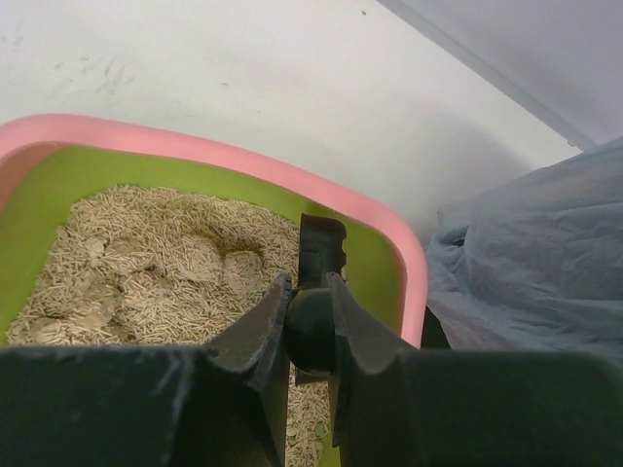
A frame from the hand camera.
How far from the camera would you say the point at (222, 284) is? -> 12.1 inches
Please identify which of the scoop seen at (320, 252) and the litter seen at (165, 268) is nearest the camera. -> the scoop
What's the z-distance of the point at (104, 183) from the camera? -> 11.2 inches
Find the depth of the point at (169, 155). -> 7.5 inches
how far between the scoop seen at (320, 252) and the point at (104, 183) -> 7.3 inches
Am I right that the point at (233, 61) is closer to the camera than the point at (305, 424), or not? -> no
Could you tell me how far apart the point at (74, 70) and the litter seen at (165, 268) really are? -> 7.7 inches
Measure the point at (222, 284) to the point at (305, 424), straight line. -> 5.2 inches
